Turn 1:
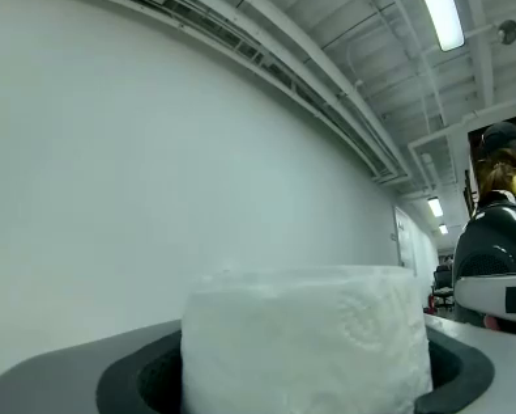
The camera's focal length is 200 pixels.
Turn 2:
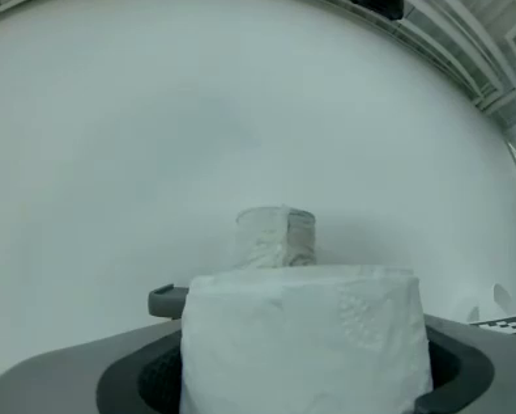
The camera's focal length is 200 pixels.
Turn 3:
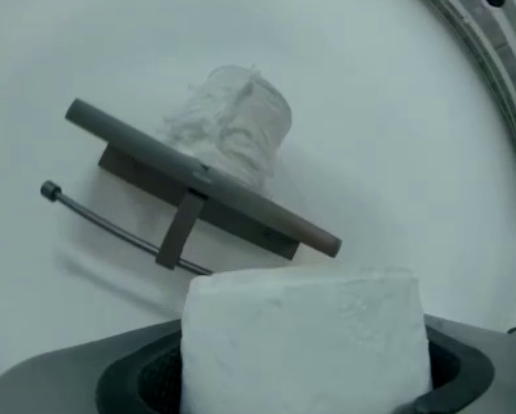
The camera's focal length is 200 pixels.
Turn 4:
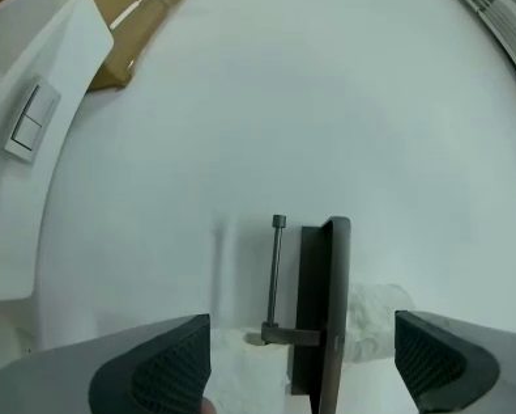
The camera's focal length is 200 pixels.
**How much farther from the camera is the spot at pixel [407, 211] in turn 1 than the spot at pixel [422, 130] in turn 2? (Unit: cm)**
287 cm

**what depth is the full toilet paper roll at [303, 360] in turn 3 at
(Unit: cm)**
Approximately 5 cm

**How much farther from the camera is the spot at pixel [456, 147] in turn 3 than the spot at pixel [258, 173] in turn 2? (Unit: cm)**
8 cm

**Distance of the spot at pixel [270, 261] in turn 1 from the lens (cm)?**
Approximately 112 cm

